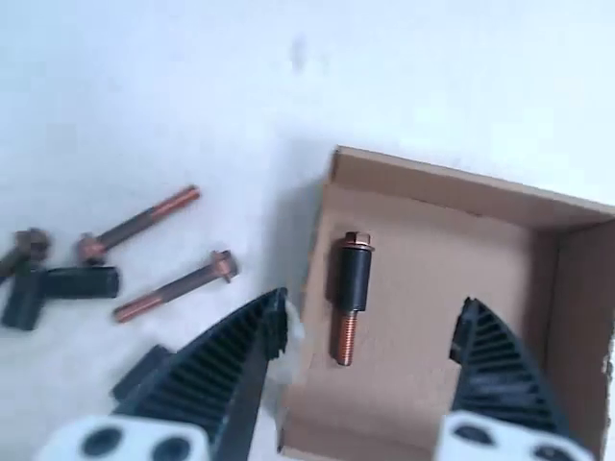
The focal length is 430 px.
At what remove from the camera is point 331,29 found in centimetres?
26.2

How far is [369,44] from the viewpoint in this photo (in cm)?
26.2

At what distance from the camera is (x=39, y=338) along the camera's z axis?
23.6 centimetres

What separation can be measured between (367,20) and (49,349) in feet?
0.86

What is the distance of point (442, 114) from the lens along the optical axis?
26.1cm

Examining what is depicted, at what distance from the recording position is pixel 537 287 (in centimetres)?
25.2

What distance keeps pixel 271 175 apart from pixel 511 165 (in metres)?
0.14

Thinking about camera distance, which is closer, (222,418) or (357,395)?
(222,418)

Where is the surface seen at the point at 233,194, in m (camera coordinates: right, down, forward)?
(-0.048, -0.021, 0.249)

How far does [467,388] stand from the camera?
88 millimetres

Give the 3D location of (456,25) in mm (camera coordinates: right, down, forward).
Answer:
(86, -126, 266)

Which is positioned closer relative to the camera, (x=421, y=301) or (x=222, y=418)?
(x=222, y=418)

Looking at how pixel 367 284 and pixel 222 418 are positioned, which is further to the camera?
pixel 367 284

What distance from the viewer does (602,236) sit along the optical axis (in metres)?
0.22

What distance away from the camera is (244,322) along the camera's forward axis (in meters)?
0.11

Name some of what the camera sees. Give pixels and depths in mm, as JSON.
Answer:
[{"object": "cardboard box", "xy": [433, 182], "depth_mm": 217}]

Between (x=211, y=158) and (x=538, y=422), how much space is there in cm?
21.3
